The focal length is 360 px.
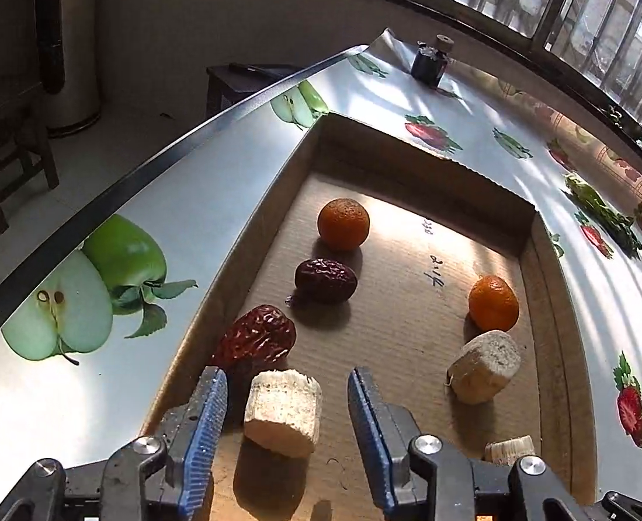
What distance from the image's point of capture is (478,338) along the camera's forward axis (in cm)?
16.2

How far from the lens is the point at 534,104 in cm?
56.7

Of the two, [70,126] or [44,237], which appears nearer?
[44,237]

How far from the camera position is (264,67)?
3.605 feet

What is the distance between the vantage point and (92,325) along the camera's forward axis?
0.134m

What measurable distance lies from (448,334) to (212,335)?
131 mm

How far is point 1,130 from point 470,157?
166.6 cm

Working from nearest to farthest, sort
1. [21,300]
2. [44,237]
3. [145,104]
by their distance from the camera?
[21,300]
[44,237]
[145,104]

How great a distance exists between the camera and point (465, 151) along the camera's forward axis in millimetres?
390

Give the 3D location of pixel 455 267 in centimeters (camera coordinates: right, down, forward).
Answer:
(9.2, 0.4, 23.5)

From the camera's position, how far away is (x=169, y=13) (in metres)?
1.177

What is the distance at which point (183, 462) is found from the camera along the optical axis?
0.231ft

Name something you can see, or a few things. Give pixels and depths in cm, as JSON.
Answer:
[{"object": "darker date", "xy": [325, 281], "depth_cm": 17.5}, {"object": "dark jar", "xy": [429, 61], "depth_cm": 52.8}, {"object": "shallow cardboard box", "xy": [405, 150], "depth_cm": 26.7}, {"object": "white cloth", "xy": [55, 402], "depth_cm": 10.7}, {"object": "wrinkled date", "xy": [257, 335], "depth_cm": 13.9}]

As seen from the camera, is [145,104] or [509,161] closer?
[509,161]

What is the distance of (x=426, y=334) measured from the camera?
0.190 meters

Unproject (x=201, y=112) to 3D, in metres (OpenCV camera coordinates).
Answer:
(-0.539, -0.697, 1.502)

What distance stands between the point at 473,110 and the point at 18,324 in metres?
0.645

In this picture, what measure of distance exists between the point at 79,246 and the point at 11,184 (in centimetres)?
141.7
